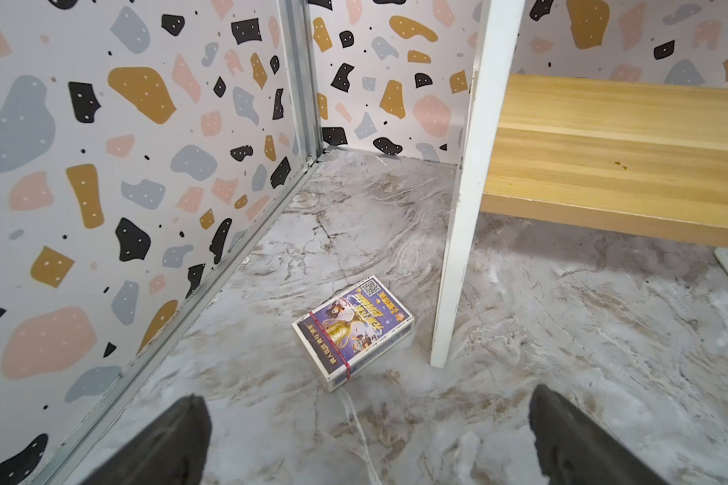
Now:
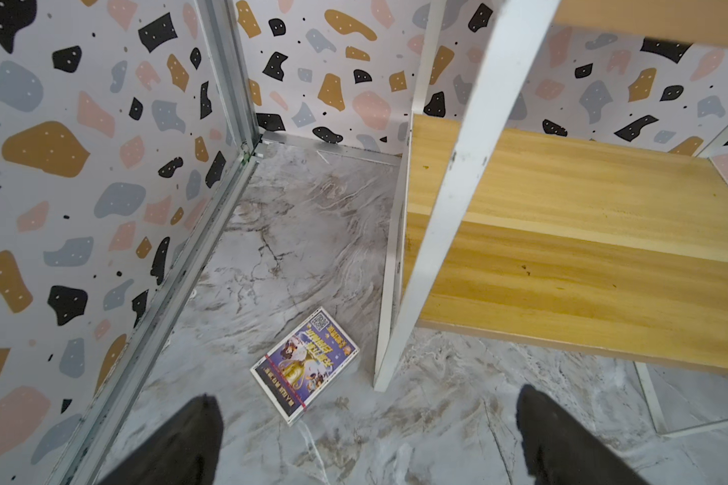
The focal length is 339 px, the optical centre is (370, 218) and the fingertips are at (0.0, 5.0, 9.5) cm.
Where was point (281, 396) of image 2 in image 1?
[323, 353]
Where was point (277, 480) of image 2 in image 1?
[309, 449]
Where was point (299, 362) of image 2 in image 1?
[345, 322]
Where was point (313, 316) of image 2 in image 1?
[363, 282]
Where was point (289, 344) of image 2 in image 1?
[335, 304]
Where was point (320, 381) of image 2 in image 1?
[367, 343]
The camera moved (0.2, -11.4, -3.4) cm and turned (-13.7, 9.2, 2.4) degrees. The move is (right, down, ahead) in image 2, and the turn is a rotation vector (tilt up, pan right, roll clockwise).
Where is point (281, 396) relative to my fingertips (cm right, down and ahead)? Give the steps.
Same point in image 1: (323, 353)
Lens distortion: small
With the camera's turn undone = (323, 353) rotated by (13.7, -9.2, -2.4) degrees = (274, 271)
Disparity in y = 271 - 396 = -125 px
Pixels from centre = 271 - 218 = 53 px
Depth = (focal length · move down - pixels from centre · move ahead) / disparity = (339 · (-11.4) - 53 · (-3.4)) / (-125) = (-3864.6 - (-180.2)) / (-125) = -3684.4 / (-125) = 29.5 cm
Right of the camera ≈ -7.7 cm
Down from the camera ≈ 14.4 cm
Offset = (right, down, depth) - fingertips = (-7.7, 14.4, 29.5) - (0.0, 5.0, 9.5) = (-7.7, 9.4, 20.0) cm
Would the fingertips close on that exact spot? no
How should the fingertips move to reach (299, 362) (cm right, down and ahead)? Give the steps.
Same point in image 1: (345, 322)
Lens distortion: small
With the camera's turn undone = (345, 322) rotated by (13.7, -9.2, -2.4) degrees = (294, 241)
Disparity in y = 241 - 362 = -121 px
Pixels from centre = 241 - 218 = 23 px
Depth = (focal length · move down - pixels from centre · move ahead) / disparity = (339 · (-11.4) - 23 · (-3.4)) / (-121) = (-3864.6 - (-78.2)) / (-121) = -3786.4 / (-121) = 31.3 cm
Right of the camera ≈ -6.6 cm
Down from the camera ≈ 12.4 cm
Offset = (right, down, depth) - fingertips = (-6.6, 12.4, 31.3) - (0.0, 5.0, 9.5) = (-6.6, 7.4, 21.8) cm
Would the fingertips close on that exact spot? no
